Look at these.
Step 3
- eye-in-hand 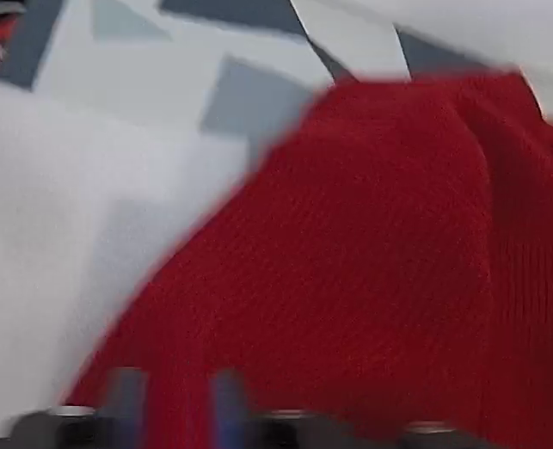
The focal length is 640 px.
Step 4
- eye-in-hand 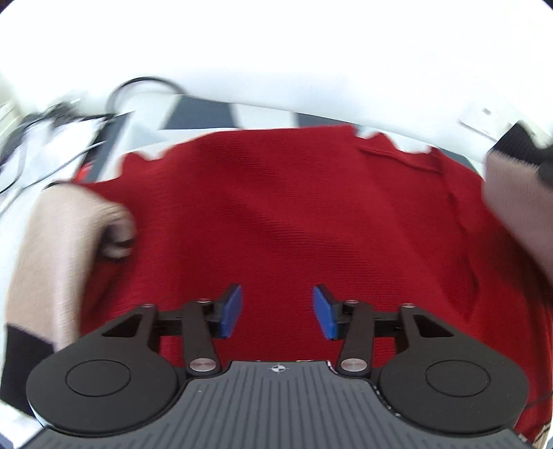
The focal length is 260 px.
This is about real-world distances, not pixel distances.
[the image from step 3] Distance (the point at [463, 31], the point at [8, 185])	36.6 centimeters
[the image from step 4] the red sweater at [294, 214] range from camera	21.4 centimeters
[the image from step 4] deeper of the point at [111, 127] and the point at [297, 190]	the point at [111, 127]
